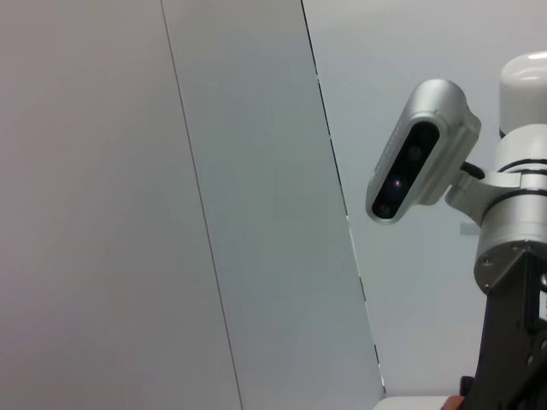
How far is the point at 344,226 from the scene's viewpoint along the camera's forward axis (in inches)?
37.16

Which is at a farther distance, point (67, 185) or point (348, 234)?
point (348, 234)

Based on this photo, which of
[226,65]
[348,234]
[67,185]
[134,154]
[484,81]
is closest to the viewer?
[67,185]

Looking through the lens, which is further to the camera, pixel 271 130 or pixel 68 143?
pixel 271 130

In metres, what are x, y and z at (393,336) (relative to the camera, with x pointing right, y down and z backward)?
(0.225, 0.233, -0.939)

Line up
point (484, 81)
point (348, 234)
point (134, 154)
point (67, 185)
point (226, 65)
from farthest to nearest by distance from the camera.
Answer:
point (348, 234) > point (484, 81) > point (226, 65) > point (134, 154) > point (67, 185)

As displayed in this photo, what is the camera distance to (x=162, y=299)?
0.54 metres

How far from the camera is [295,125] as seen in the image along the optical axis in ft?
2.78

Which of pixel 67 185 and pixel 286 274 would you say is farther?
pixel 286 274

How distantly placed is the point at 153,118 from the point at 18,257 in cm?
22.1

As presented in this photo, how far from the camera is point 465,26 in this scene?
82.1 centimetres

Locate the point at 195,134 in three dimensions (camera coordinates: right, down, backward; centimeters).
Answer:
(-8.8, -8.8, -63.1)

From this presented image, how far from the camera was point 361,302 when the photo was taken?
946mm

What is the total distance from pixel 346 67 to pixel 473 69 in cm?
20.9

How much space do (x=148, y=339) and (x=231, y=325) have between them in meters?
0.14

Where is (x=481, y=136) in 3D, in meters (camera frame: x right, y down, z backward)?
(0.338, -0.113, -0.832)

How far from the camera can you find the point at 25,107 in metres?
0.45

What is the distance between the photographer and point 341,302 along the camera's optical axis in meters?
0.88

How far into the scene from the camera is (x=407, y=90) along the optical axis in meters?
0.87

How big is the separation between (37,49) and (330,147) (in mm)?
576

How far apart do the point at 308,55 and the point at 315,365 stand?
20.79 inches

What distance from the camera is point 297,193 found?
0.82 meters

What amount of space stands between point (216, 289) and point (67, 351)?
0.21m
